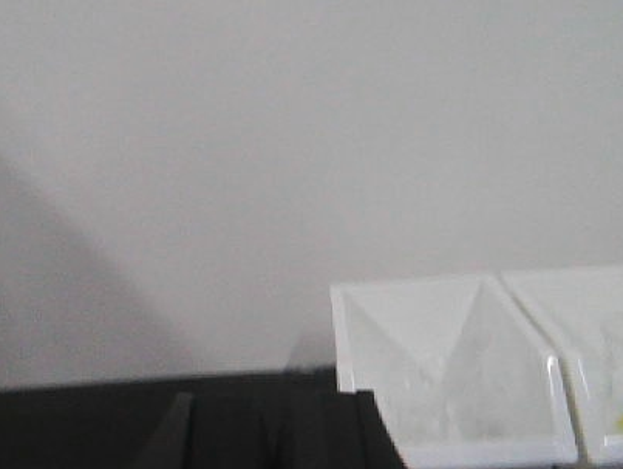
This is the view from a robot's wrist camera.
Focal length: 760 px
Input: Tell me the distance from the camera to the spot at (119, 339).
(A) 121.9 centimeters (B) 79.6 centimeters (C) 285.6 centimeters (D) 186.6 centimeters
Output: (B) 79.6 centimeters
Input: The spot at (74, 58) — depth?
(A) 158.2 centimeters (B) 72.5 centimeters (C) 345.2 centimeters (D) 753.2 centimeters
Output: (B) 72.5 centimeters
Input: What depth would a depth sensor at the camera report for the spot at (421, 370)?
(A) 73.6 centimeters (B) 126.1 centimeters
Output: (A) 73.6 centimeters
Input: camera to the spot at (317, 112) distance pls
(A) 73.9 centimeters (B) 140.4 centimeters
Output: (A) 73.9 centimeters
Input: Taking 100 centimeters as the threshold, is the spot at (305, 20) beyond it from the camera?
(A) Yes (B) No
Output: (B) No
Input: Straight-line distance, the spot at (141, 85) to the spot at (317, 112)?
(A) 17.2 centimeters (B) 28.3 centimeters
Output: (A) 17.2 centimeters
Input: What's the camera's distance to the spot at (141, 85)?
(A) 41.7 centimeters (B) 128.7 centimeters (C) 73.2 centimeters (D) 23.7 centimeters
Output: (C) 73.2 centimeters
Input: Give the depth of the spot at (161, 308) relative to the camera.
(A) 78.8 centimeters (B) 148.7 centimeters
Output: (A) 78.8 centimeters
